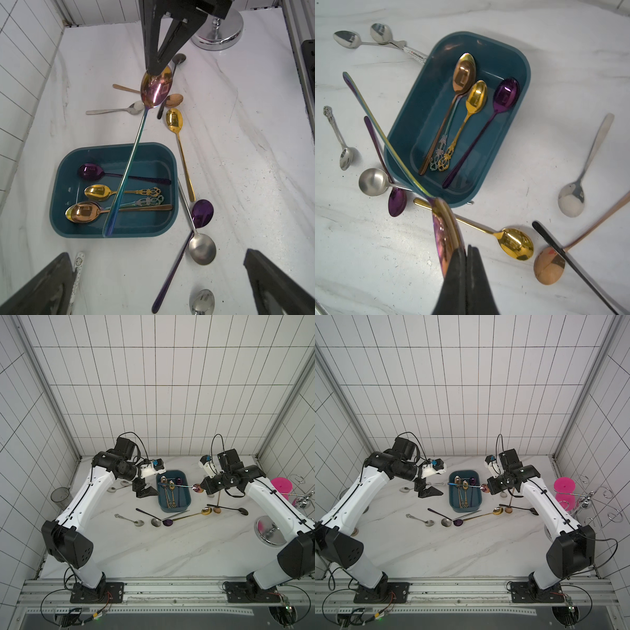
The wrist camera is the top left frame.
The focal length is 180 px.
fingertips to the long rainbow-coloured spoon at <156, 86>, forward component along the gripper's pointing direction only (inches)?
5.5 inches
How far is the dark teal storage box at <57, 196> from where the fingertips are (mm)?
315 millimetres
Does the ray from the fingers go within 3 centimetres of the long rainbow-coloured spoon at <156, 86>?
nope
